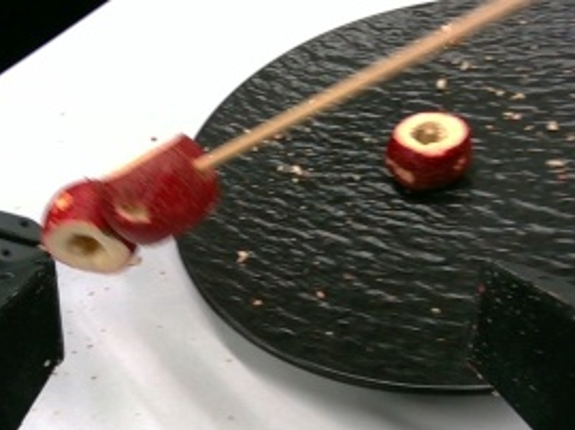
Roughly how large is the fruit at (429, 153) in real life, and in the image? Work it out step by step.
Real span ≈ 3.1 cm
Endpoints: (429, 113), (429, 190)
Apparent span = 190 − 113 = 77 px
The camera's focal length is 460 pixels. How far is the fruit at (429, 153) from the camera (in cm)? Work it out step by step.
Depth = focal length × real span / apparent span = 460 × 3.1 / 77 = 18.5 cm
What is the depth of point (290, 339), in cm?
15.1
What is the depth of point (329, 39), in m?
0.25
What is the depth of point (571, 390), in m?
0.07
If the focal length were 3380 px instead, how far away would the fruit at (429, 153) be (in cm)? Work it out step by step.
Depth = focal length × real span / apparent span = 3380 × 3.1 / 77 = 136.1 cm
